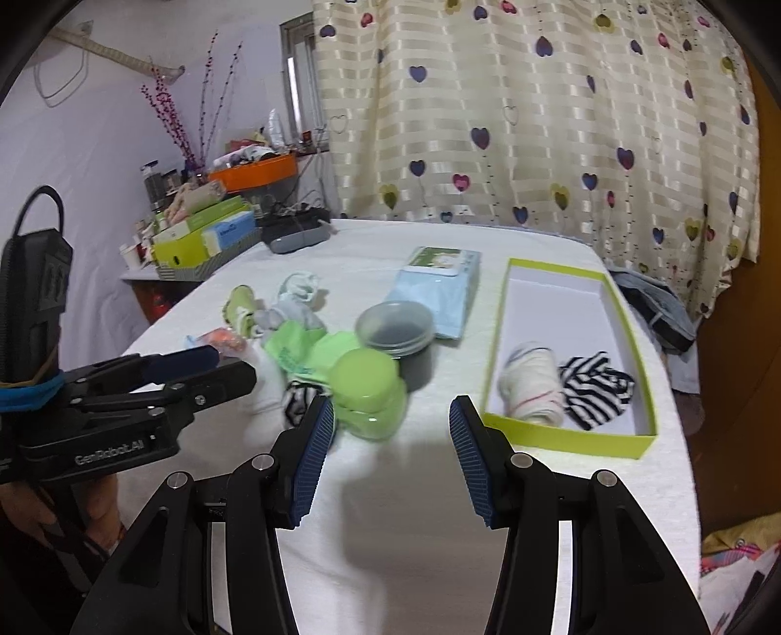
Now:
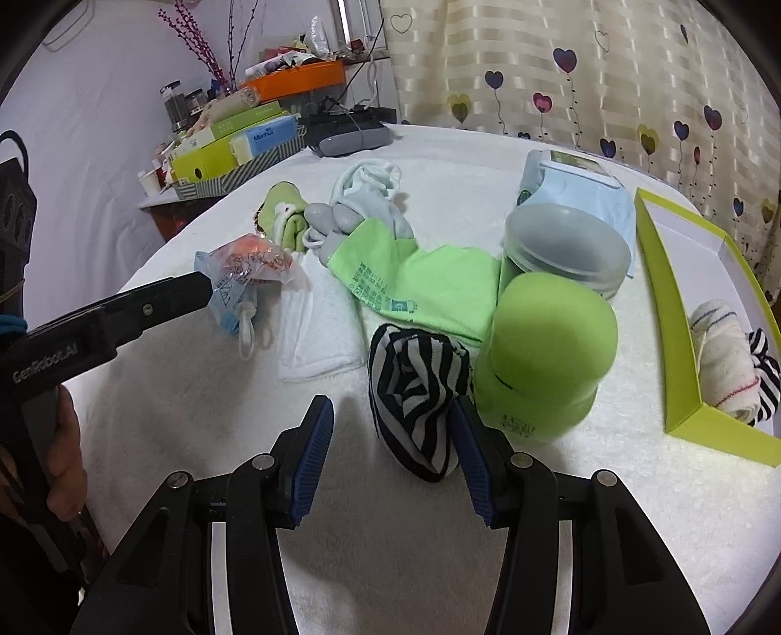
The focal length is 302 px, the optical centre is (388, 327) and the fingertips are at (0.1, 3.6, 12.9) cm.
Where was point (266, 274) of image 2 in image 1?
[231, 354]
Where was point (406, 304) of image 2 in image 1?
[309, 369]
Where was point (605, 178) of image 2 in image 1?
[446, 270]
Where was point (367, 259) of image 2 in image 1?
[287, 344]
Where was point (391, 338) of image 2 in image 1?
[294, 388]
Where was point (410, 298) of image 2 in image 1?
[313, 366]
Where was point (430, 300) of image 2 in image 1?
[324, 366]
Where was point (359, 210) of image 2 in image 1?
[283, 314]
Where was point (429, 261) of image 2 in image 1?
[330, 342]
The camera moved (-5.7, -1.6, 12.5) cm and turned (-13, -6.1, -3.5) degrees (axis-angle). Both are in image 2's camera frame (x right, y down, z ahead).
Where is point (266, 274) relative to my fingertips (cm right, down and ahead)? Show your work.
Match in image 1: (231, 354)
Lens distortion: too large to triangulate
Depth ≈ 16.5 cm
Right of the camera ≈ -7.2 cm
Down from the camera ≈ -3.1 cm
Offset = (right, down, depth) − fingertips = (-7.2, -3.1, 16.5) − (0.1, 3.6, 12.9) = (-7.3, -6.7, 3.6) cm
Between the fingers? no
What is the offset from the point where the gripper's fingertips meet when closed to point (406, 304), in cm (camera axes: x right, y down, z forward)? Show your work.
Match in image 1: (309, 369)
Lens distortion: too large to triangulate
Depth ≈ 17.0 cm
Right of the camera = (x − centre x) × depth ÷ focal length = (406 − 388) × 17.0 ÷ 302 = 1.0 cm
Down from the camera = (y − centre y) × depth ÷ focal length = (304 − 327) × 17.0 ÷ 302 = -1.3 cm
Offset = (right, down, depth) − fingertips = (1.0, -1.3, 17.0) − (0.1, 3.6, 12.9) = (0.9, -4.9, 4.1) cm
Between the fingers? no
